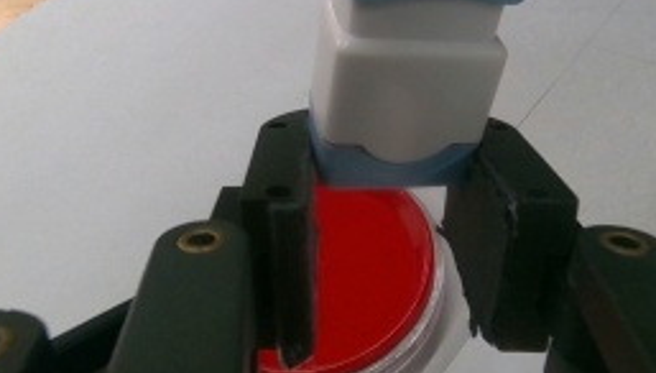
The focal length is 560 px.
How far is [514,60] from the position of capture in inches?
9.07

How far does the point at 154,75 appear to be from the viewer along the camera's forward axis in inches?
10.88

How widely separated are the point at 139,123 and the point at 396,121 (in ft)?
0.610

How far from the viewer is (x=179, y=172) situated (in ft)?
0.750

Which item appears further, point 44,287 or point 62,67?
point 62,67

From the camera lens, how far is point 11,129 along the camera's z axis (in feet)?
0.894

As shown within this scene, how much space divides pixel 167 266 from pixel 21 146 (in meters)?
0.225

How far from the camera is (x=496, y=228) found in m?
0.089

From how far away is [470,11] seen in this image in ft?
0.287

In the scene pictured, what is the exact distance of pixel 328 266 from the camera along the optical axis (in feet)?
0.559

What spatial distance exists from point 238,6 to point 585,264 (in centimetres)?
26.3

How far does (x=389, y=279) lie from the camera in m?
0.162

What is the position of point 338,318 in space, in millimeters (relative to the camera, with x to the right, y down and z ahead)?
(3, 38, 158)

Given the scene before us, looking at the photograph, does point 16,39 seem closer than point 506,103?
No

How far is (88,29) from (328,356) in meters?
0.253

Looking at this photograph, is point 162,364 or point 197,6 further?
point 197,6

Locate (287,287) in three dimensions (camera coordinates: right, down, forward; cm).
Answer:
(-0.6, 1.5, 8.4)
